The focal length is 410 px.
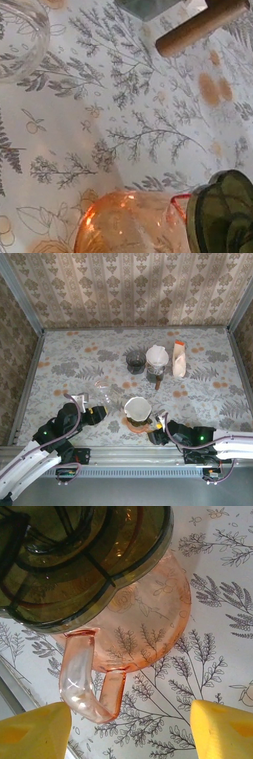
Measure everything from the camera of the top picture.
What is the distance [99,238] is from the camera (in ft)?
0.88

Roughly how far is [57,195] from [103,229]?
4.0 cm

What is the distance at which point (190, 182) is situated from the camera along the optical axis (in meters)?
0.38

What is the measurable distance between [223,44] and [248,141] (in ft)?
0.41

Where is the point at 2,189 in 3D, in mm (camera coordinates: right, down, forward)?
(-71, 37, 227)

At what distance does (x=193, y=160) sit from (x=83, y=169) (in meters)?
0.15

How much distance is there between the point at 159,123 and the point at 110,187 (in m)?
0.10

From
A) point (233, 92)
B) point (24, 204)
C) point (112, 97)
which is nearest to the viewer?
point (24, 204)

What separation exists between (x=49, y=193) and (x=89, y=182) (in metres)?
0.04

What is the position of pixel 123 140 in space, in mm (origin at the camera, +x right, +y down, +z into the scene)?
(-3, 11, 327)

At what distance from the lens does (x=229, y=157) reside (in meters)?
0.46

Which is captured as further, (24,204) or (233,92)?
(233,92)

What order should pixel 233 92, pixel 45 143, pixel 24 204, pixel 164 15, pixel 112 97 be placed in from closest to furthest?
pixel 24 204 < pixel 45 143 < pixel 112 97 < pixel 164 15 < pixel 233 92

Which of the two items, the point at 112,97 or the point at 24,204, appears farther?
the point at 112,97

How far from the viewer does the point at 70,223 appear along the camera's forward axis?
0.26 metres

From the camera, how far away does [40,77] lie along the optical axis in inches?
10.85

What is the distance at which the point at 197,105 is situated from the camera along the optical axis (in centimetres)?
43.5

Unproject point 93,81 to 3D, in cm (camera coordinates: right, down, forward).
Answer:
(-2.6, -3.4, 31.9)

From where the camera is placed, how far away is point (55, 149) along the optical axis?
268 mm

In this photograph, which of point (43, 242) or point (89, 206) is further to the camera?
point (89, 206)

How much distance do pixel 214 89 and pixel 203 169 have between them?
0.11 meters

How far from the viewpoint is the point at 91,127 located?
302 millimetres

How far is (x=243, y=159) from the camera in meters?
0.48
